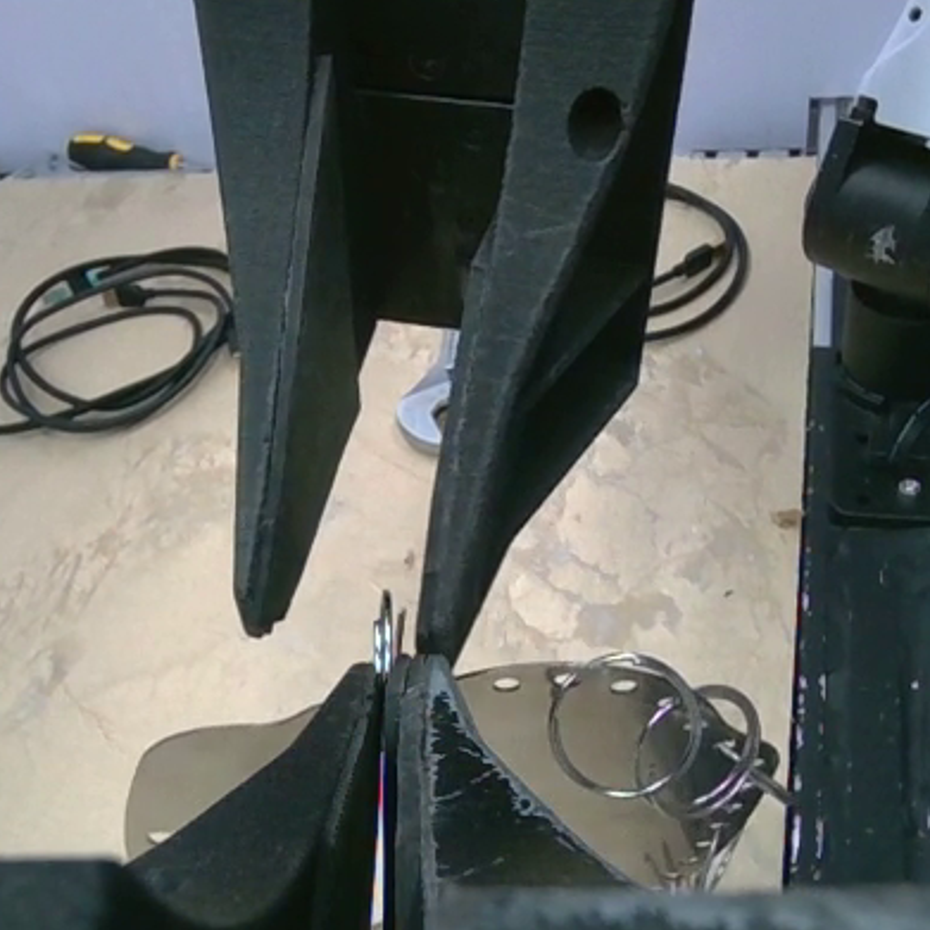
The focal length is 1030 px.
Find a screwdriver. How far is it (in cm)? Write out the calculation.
Pixel: (101, 153)
Endpoints: (67, 152), (158, 152)
Span in pixels = 158 - 67 = 91 px
Physical span ≈ 8.4 cm
Depth = focal length * physical span / span in pixels = 1030 * 8.4 / 91 = 95.1 cm
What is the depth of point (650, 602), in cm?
47.7
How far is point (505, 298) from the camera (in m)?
0.142
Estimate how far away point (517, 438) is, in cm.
14.9
